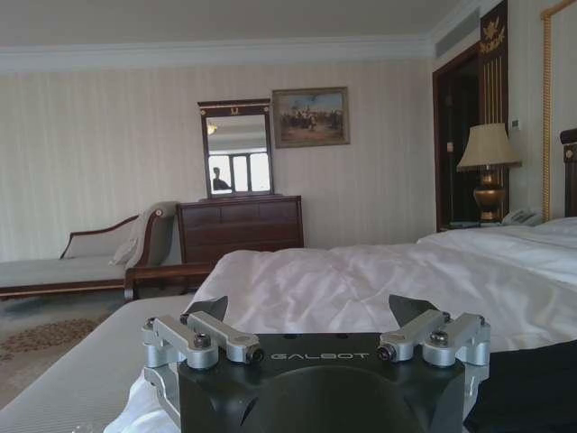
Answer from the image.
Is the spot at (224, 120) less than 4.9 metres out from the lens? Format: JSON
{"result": true}

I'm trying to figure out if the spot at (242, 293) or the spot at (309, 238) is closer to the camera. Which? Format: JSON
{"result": "spot at (242, 293)"}

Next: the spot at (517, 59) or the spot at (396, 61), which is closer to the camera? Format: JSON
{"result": "spot at (517, 59)"}

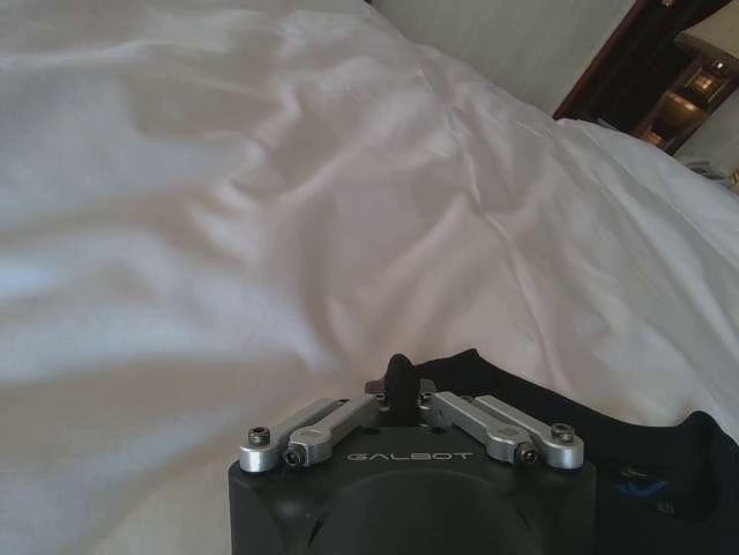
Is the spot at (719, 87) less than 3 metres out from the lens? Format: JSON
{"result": true}

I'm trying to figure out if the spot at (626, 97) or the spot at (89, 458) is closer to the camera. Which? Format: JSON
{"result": "spot at (89, 458)"}

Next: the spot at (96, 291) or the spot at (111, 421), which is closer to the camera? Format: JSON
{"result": "spot at (111, 421)"}

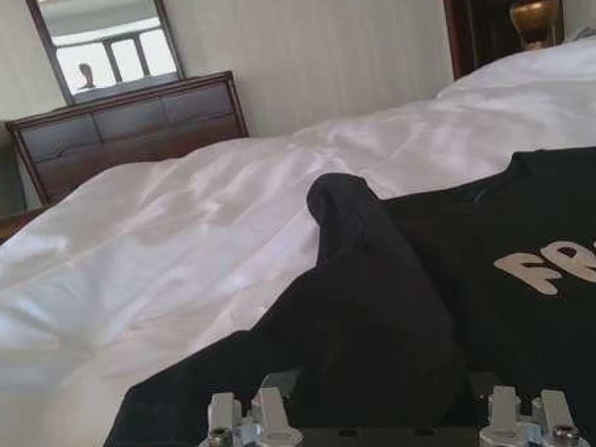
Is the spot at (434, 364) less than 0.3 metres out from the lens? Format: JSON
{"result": true}

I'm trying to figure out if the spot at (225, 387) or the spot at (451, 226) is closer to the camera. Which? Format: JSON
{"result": "spot at (225, 387)"}

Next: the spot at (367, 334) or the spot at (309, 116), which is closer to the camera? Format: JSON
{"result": "spot at (367, 334)"}

